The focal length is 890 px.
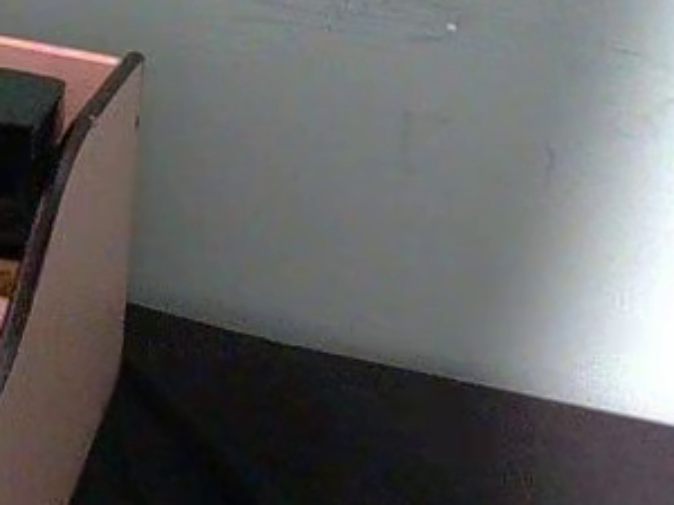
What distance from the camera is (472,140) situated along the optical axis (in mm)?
381

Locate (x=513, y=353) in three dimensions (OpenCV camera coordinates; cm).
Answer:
(8.5, 4.9, 42.7)

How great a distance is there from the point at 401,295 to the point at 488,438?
8.0 cm

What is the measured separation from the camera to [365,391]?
0.387 m

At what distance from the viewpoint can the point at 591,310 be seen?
412 millimetres

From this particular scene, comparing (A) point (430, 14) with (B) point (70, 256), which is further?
(A) point (430, 14)

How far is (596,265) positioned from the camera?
402 millimetres

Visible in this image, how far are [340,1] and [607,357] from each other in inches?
8.17

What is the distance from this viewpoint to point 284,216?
404 mm

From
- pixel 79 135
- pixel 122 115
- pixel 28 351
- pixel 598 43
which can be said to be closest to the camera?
pixel 28 351

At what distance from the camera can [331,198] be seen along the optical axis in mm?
398

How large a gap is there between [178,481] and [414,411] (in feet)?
0.370

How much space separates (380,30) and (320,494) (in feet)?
0.606

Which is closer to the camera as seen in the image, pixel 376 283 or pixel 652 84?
pixel 652 84

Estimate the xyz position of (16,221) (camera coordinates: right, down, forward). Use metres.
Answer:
(-0.084, -0.008, 0.232)

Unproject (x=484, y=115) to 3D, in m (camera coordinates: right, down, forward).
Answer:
(0.061, -0.057, 0.375)

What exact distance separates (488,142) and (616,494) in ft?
0.514

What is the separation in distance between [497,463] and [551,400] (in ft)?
0.207

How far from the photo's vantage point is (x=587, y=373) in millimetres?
428

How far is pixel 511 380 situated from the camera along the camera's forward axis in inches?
17.09

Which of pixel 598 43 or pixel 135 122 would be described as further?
pixel 598 43

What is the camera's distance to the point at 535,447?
37.8 cm

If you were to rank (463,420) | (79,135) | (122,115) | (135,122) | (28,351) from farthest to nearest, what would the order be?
1. (463,420)
2. (135,122)
3. (122,115)
4. (79,135)
5. (28,351)
